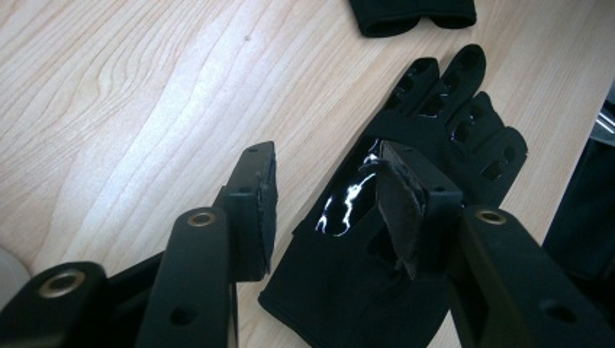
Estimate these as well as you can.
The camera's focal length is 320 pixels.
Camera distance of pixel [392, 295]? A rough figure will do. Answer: 16 cm.
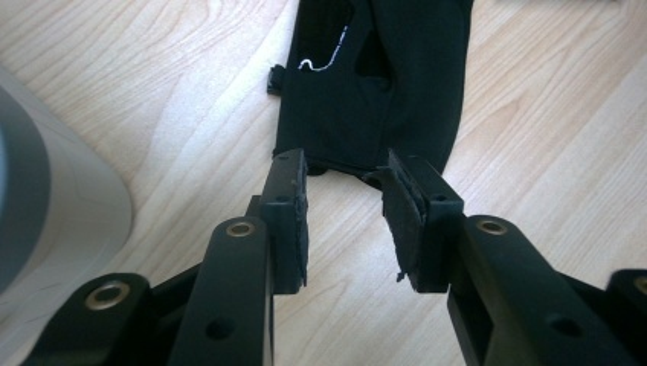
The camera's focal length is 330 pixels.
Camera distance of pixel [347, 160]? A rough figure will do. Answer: 16 cm.
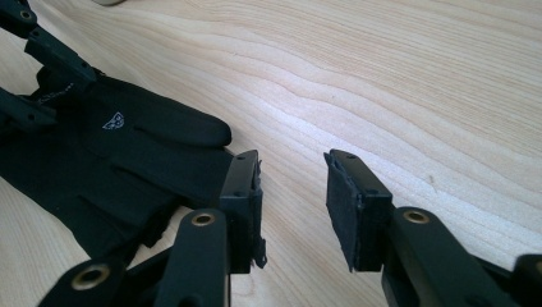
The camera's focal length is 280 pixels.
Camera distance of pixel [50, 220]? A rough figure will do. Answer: 19 cm.
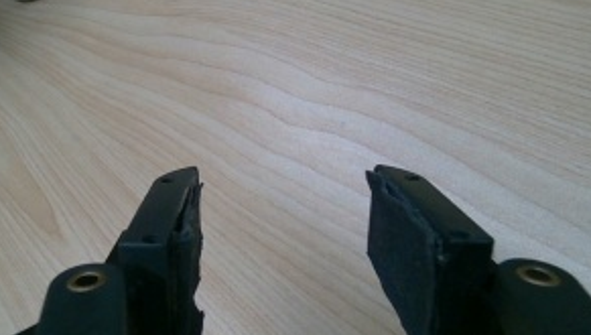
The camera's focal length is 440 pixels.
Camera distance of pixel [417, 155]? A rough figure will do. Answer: 18 cm.
